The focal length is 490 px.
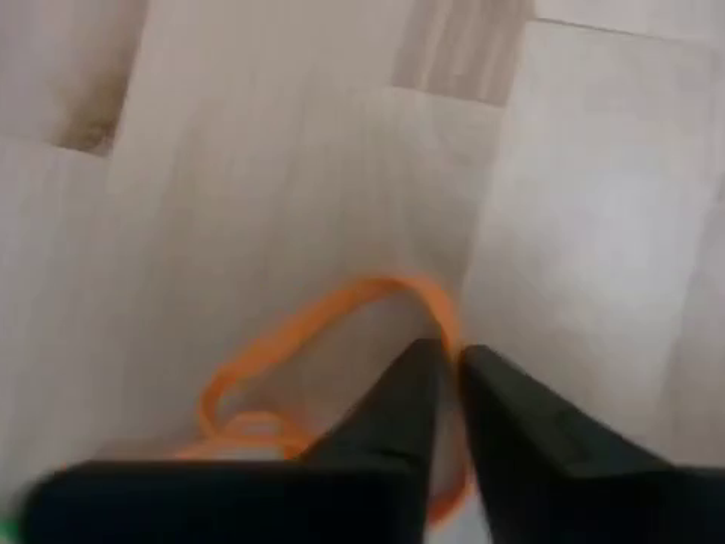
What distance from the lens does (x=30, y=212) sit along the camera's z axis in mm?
137

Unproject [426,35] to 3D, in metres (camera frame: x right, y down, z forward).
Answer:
(0.015, -0.054, 0.111)

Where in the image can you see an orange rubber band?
[317,327]

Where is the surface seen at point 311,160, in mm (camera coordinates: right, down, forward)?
(-12, -26, 117)

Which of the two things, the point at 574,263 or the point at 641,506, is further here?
the point at 574,263

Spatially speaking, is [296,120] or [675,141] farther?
[296,120]

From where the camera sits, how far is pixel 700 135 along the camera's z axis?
0.10m

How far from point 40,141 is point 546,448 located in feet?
0.47

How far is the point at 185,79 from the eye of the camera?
0.416 feet

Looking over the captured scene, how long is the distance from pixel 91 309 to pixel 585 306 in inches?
4.75

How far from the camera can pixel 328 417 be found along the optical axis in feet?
0.38

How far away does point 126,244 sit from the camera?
0.13 meters

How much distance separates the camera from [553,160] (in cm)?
10.3

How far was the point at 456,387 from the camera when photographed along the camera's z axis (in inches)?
4.15

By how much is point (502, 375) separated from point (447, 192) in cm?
4.4

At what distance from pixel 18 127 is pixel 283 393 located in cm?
10.1

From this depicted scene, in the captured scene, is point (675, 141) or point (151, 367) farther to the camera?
point (151, 367)

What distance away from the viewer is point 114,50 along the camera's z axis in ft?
0.43
